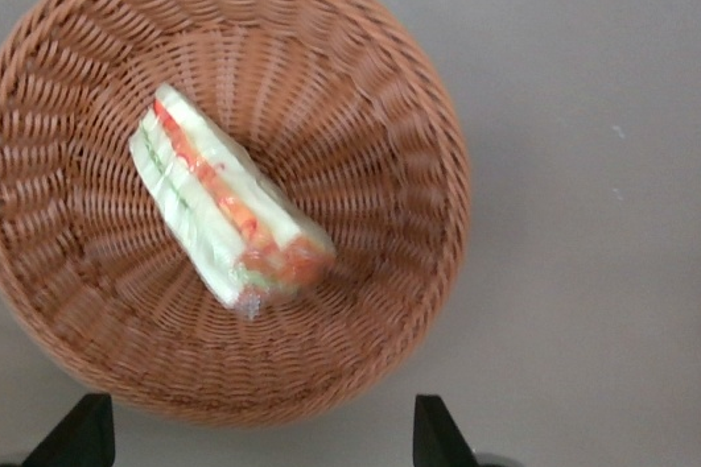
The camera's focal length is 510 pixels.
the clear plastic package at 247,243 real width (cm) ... 5
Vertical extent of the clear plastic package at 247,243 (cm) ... 14
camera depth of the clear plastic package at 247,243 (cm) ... 23
